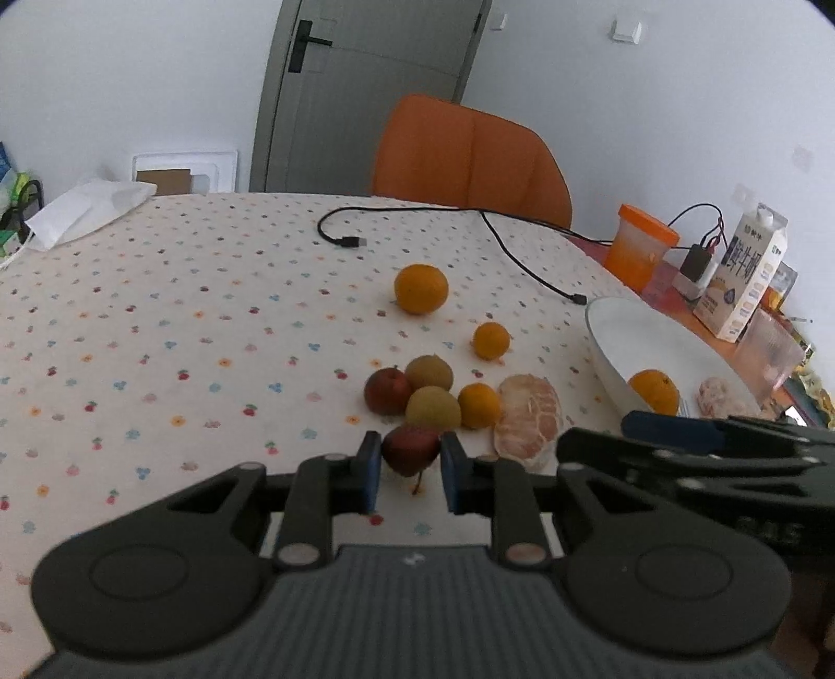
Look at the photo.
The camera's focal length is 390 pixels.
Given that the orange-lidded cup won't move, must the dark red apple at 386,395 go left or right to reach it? Right.
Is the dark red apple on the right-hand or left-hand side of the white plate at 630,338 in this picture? Left.
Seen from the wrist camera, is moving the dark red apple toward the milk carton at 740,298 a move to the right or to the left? Right.
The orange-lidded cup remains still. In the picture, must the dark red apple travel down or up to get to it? Up.
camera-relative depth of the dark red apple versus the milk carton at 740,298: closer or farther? Closer.
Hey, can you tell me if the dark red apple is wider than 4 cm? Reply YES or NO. NO.
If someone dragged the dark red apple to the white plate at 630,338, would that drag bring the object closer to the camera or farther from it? Farther.
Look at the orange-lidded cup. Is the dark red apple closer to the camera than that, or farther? Closer.
